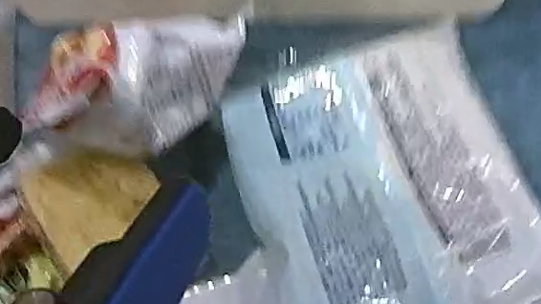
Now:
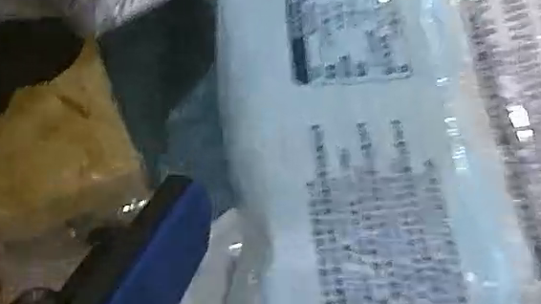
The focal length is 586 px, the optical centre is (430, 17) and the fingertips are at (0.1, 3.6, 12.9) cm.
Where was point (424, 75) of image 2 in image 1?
[358, 144]
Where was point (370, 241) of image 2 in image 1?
[341, 240]
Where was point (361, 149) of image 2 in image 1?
[327, 191]
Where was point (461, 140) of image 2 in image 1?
[385, 177]
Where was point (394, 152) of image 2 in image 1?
[346, 190]
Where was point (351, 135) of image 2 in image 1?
[320, 185]
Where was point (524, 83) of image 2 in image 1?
[417, 139]
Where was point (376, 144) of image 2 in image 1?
[335, 187]
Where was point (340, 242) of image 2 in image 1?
[324, 243]
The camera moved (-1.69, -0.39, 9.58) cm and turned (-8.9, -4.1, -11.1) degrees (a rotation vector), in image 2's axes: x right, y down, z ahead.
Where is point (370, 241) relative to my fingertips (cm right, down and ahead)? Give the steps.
Match in image 1: (341, 240)
Lens distortion: significant, but it mostly cancels in the depth
Corrected for the turn = (341, 240) rotated by (8.9, 4.1, 11.1) degrees = (356, 124)
Parallax in y = 124 - 241 = -117 px
Pixels from centre = 124 - 17 = 107 px
Depth = (focal length * move down - pixels from centre * move ahead) / parallax = (586 * (-0.39) - 107 * 9.58) / (-117) = (-228.54 - 1025.06) / (-117) = -1253.6 / (-117) = 10.7 cm
Right of the camera ~ -1.2 cm
Down from the camera ~ 4.4 cm
From the fingertips = (right, down, depth) - fingertips = (-1.2, 4.4, 10.7) - (0.1, 3.6, 12.9) = (-1.3, 0.8, -2.2) cm
Between the fingers? yes
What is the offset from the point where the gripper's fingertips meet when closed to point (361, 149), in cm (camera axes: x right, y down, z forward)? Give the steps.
Match in image 1: (327, 191)
Lens distortion: too large to triangulate
Depth ~ 12.8 cm
Right of the camera = (x - centre x) * depth / focal length = (361 - 430) * 12.8 / 586 = -1.5 cm
Down from the camera = (y - centre y) * depth / focal length = (149 - 17) * 12.8 / 586 = 2.9 cm
From the fingertips = (right, down, depth) - fingertips = (-1.5, 2.9, 12.8) - (0.1, 3.6, 12.9) = (-1.6, -0.7, -0.1) cm
Between the fingers? yes
